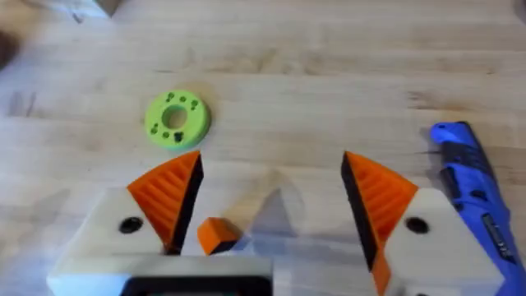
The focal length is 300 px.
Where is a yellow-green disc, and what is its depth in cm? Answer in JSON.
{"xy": [177, 138], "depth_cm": 40.6}
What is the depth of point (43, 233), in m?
0.414
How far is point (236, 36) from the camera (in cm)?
47.0
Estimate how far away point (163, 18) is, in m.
0.498
